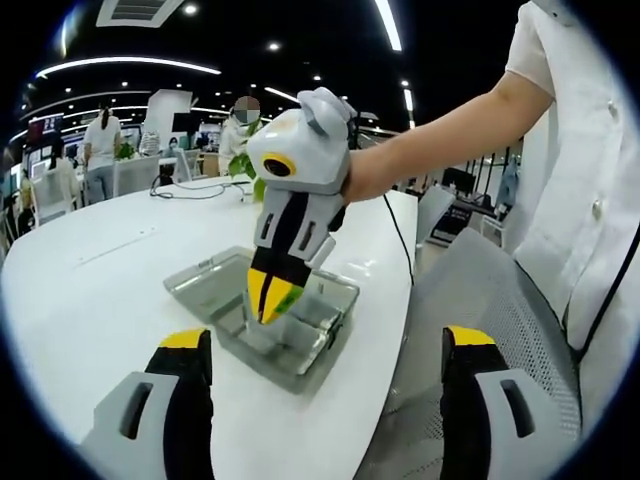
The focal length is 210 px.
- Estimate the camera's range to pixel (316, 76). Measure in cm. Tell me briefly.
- Somewhere near 360 cm.
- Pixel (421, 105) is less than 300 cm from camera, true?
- No
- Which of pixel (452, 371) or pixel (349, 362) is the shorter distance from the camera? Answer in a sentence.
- Pixel (452, 371) is nearer.
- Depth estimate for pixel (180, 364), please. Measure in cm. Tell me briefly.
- Approximately 6 cm.
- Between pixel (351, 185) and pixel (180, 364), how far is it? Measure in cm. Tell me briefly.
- Roughly 19 cm.
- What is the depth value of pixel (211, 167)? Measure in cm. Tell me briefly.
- About 412 cm.
